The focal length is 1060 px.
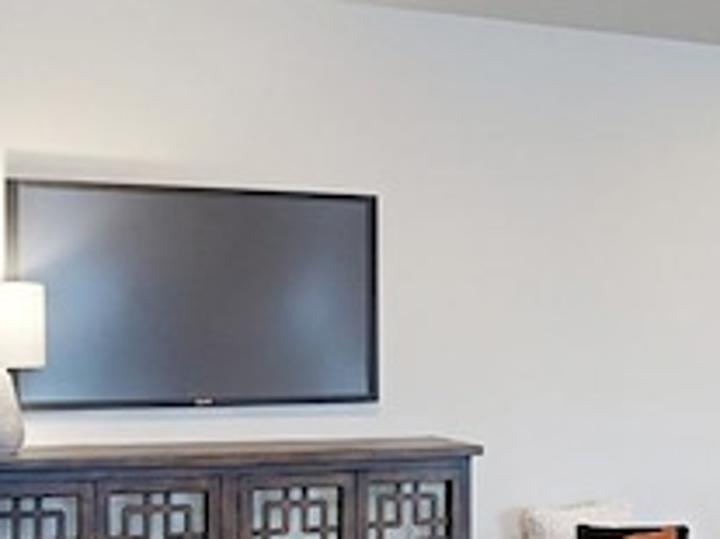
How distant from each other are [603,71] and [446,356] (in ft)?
4.31

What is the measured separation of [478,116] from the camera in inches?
161

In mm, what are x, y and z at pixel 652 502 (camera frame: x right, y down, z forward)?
(1156, 943, 4301)

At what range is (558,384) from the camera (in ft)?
13.7

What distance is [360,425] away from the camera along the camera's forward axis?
3.80m

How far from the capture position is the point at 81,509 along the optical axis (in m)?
3.00

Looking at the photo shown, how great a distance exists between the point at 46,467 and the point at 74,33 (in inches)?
57.5

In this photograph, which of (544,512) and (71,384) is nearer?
(71,384)

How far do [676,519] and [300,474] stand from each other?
6.04 ft

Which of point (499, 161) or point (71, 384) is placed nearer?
point (71, 384)

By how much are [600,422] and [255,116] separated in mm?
1806

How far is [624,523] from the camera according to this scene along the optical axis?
4058mm

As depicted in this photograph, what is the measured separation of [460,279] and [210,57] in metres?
1.23

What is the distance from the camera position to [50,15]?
346 centimetres

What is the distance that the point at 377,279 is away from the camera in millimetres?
3850

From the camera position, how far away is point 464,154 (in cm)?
407

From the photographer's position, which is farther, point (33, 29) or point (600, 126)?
point (600, 126)

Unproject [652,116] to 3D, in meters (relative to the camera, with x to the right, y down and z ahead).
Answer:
(1.15, -0.60, 4.42)

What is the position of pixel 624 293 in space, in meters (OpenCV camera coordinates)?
(1.03, 0.11, 4.32)

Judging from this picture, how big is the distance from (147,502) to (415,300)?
1324 millimetres

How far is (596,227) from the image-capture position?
14.0 ft
